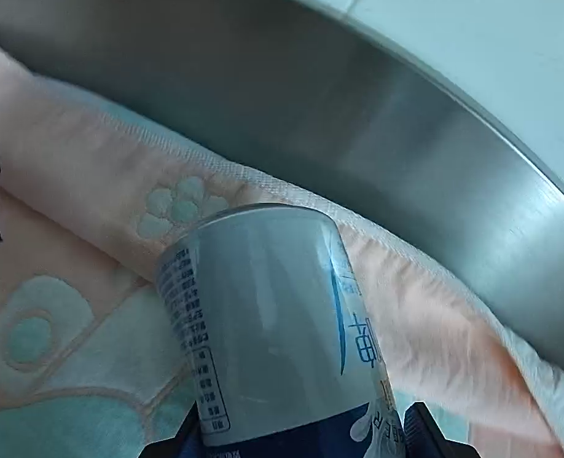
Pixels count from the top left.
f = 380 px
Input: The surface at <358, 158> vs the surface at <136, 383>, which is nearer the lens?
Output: the surface at <136, 383>
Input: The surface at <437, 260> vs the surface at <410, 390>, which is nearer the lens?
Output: the surface at <410, 390>
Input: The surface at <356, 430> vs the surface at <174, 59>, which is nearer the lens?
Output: the surface at <356, 430>
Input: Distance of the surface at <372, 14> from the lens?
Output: 17.4 cm
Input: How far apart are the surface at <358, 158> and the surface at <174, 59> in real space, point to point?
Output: 11.9 cm
